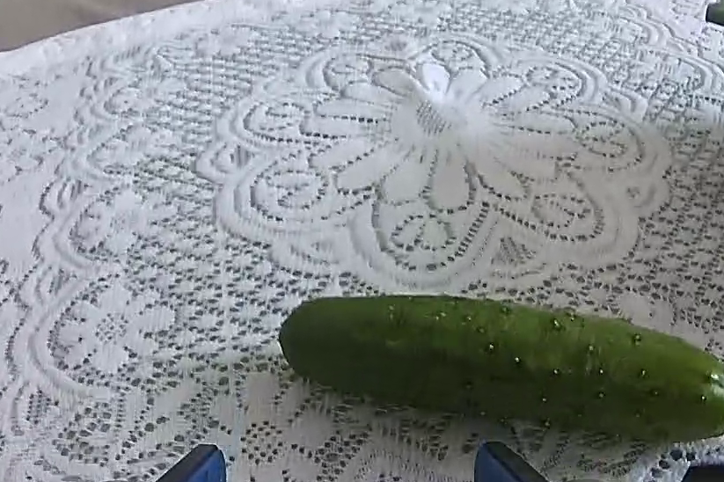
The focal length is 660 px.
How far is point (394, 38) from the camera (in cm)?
44.4
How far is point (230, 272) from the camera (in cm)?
28.7
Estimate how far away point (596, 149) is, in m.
0.33
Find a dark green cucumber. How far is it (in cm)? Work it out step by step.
Position in the image: (441, 354)
Endpoints: (505, 419), (521, 305)
Apparent span = sqrt((521 - 505)**2 + (419 - 305)**2) = 115 px
Physical span ~ 3.7 cm
Depth = focal length * physical span / apparent span = 660 * 3.7 / 115 = 21.2 cm
